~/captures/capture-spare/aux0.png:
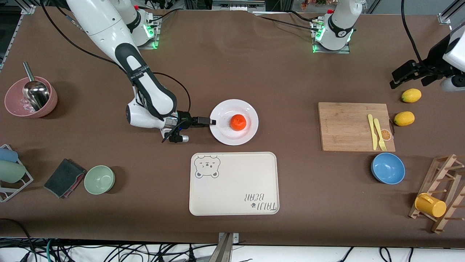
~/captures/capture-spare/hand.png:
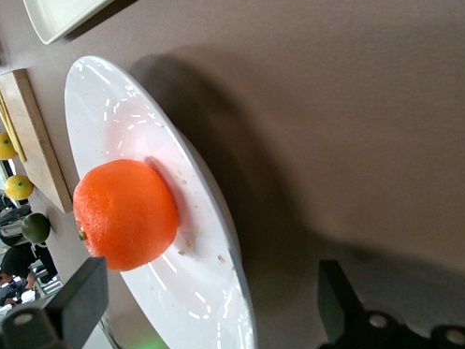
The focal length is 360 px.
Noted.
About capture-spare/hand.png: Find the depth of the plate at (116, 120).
24.0 centimetres

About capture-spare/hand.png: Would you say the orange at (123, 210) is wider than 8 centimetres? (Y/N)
N

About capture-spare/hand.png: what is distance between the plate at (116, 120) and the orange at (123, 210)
6.3 centimetres

